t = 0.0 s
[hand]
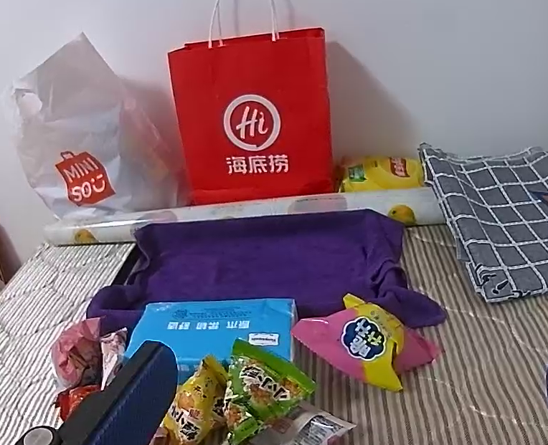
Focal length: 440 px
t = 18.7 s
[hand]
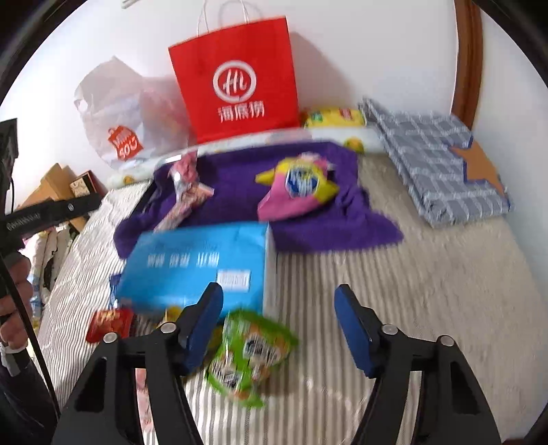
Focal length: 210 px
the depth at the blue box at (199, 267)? About 16.5cm
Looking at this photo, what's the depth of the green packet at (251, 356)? About 12.5cm
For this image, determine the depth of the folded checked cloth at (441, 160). About 27.8cm
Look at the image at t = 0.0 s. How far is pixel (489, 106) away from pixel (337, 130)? About 26.7cm
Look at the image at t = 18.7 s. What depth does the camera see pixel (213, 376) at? About 12.3cm
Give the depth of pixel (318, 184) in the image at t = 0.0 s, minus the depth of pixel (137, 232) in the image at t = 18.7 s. 38.6cm
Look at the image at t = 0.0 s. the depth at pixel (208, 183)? About 69.2cm
